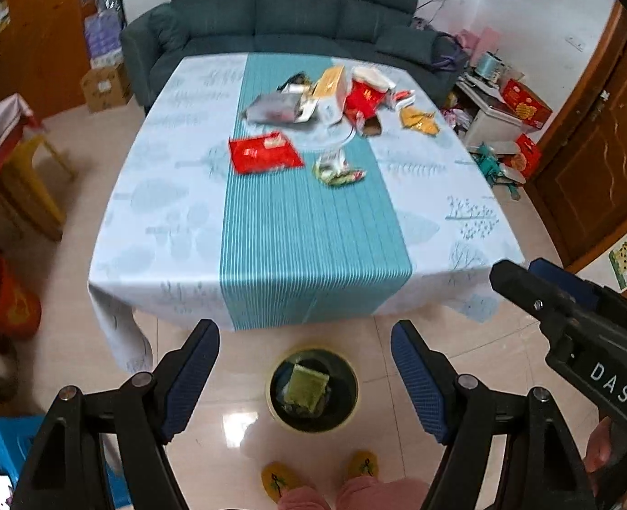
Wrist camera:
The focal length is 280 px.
**Question:** From where the camera sits, does the spot at (424, 380) lie nearer than the spot at (424, 80)?
**Answer:** yes

**Question:** From where the camera sits, does the spot at (475, 313) lie nearer than the spot at (448, 64)?
**Answer:** yes

**Question:** From where the camera sits, does the spot at (282, 114) lie nearer than the spot at (142, 408)?
**Answer:** no

**Question:** Give the depth of the spot at (66, 181) relative to the camera.
**Answer:** 1088 millimeters

**Question:** Now find how far the spot at (448, 64) is from the spot at (66, 181).
**Answer:** 2415 millimeters

**Question:** Give an estimate of the distance between the spot at (424, 80) and the spot at (475, 313).
**Answer:** 1560 millimeters

